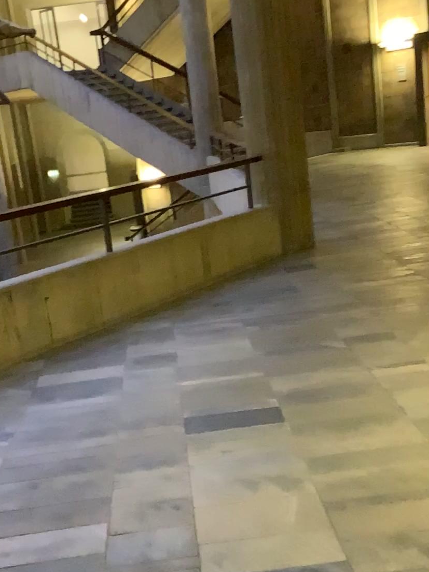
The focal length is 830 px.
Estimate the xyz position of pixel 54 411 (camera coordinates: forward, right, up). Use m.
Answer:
(4.11, -0.80, -0.63)

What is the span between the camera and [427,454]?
3.16 metres

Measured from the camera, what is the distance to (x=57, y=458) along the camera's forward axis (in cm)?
351

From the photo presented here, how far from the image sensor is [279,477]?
311 centimetres

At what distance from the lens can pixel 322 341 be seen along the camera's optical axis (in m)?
4.74

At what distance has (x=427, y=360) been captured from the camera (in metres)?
4.20

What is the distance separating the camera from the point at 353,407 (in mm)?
3716

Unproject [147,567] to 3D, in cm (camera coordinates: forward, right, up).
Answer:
(260, -21, -89)

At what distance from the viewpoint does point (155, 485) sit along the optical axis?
3.15 metres

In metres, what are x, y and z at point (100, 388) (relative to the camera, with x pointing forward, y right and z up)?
(4.38, -0.60, -0.54)

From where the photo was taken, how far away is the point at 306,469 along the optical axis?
315cm

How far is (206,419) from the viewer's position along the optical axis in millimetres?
3772
